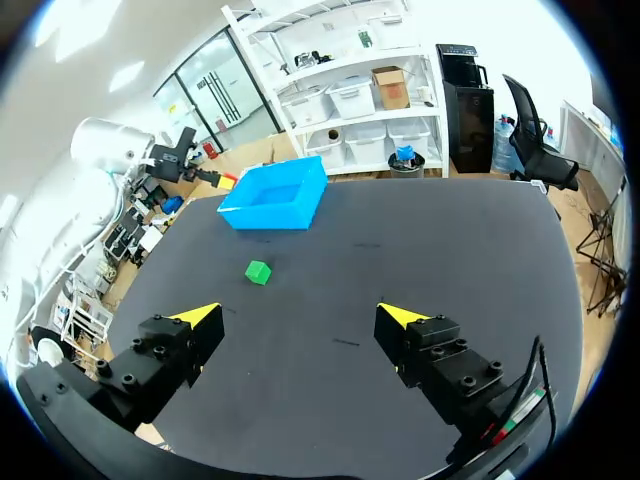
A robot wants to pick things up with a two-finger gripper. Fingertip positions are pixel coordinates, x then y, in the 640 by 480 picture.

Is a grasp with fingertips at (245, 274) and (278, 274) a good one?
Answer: Yes

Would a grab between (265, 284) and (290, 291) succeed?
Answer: No

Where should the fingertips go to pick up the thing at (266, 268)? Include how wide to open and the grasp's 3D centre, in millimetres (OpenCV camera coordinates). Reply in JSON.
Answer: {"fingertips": [[260, 257], [261, 295]], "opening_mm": 86, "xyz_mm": [-86, 75, 372]}

